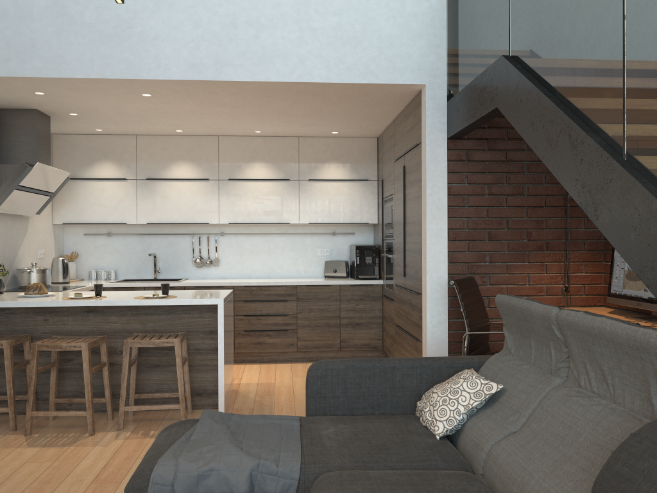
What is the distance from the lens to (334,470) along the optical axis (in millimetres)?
2158

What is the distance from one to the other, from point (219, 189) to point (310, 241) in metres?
1.18

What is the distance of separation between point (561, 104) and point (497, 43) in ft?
3.15

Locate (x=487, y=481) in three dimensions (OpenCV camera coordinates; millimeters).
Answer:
(596, 876, 2126)

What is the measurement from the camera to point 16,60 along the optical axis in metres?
3.93

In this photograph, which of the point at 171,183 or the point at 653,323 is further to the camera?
the point at 171,183

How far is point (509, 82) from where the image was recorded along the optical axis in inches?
119

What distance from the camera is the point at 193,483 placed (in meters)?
2.08

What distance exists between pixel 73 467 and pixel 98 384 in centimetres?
109

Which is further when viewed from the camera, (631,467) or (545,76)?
(545,76)

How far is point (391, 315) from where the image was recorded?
217 inches

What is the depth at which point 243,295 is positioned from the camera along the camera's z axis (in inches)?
231

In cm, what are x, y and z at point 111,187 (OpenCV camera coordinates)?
(-229, -63, 601)

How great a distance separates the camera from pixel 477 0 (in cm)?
364

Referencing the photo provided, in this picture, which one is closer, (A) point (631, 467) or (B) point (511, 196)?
(A) point (631, 467)

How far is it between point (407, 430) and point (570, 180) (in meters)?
1.29

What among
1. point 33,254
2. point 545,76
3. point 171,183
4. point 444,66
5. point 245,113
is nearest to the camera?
point 545,76

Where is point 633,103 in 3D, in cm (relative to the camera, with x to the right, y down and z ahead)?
(109, -51, 204)

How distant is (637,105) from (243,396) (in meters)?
3.60

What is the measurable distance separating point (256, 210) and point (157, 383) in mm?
2414

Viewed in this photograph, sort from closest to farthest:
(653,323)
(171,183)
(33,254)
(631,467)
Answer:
1. (631,467)
2. (653,323)
3. (33,254)
4. (171,183)

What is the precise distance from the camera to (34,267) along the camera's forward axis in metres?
5.07

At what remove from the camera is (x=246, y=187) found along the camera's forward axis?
20.1ft
